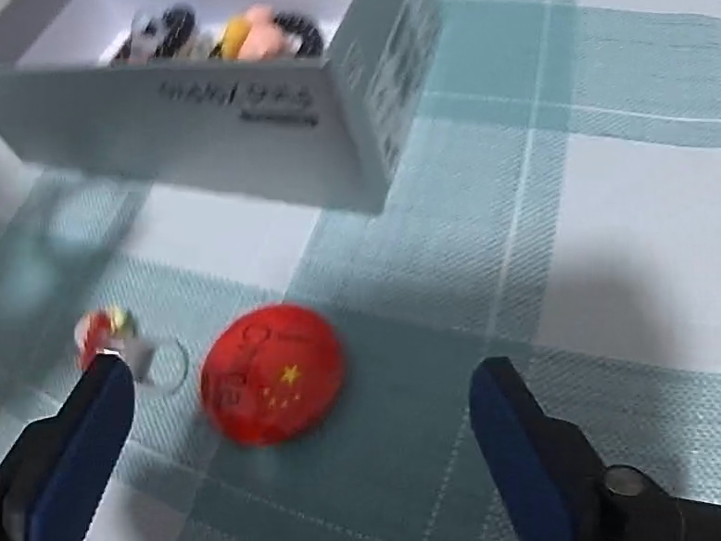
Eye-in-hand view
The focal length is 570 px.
**Question:** Determine the physical width of the red round badge at (276, 371). Reply in plain English.
**Answer:** I'd estimate 4.2 cm.

**Question:** Using depth, how far is the small red-and-white charm at (105, 330) from the red round badge at (276, 371)? Reply in plain English.
**Answer:** roughly 6.2 cm

**Question:** Camera-wise, the red round badge at (276, 371) or the small red-and-white charm at (105, 330), which is closer? Reply in plain English.
**Answer:** The red round badge is in front.

